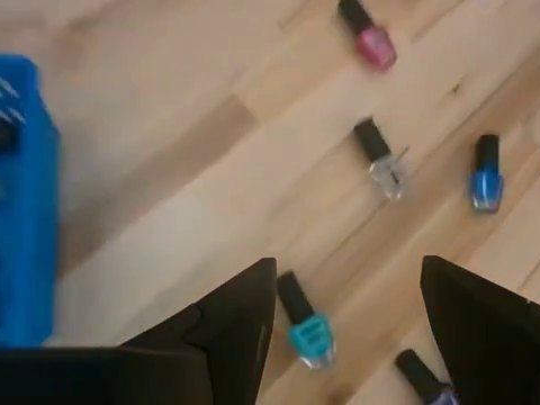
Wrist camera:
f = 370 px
Of the two, the blue bottle located at [485, 174] and the teal bottle located at [308, 330], the one nearest the camera is the teal bottle.
The blue bottle located at [485, 174] and the pink bottle located at [368, 36] are 13.7 cm apart.
The maximum extent of the blue bottle located at [485, 174] is roughly 6.2 cm.
Measured in 3D, the distance from the teal bottle located at [308, 330] to the dark-capped bottle located at [425, 378] is 8.6 cm.
Of the pink bottle located at [368, 36] and the dark-capped bottle located at [425, 378], the one with the larger depth is the pink bottle.
